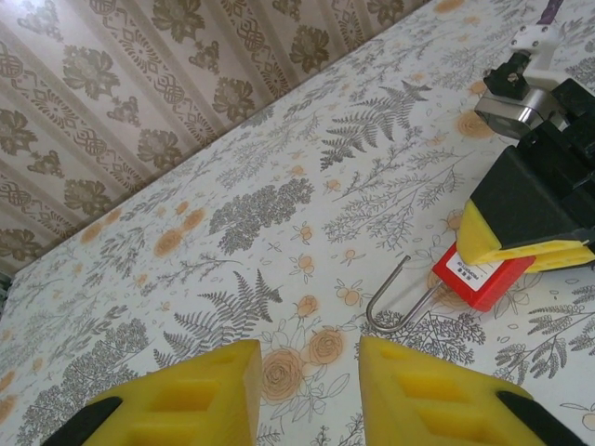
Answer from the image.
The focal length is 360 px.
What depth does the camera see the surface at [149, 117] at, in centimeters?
The surface at [149, 117] sits about 54 cm away.
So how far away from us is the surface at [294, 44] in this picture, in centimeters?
Roughly 55 cm from the viewpoint.
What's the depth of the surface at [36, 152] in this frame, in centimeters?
Its depth is about 51 cm.
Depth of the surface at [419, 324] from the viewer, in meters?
I'd estimate 0.25 m.
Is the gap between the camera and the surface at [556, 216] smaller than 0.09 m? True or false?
false
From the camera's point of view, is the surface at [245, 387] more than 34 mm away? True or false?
true
